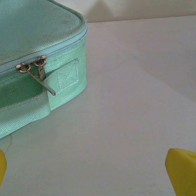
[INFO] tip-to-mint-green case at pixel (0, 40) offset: left by 87 millimetres, up by 54 millimetres and forward by 105 millimetres
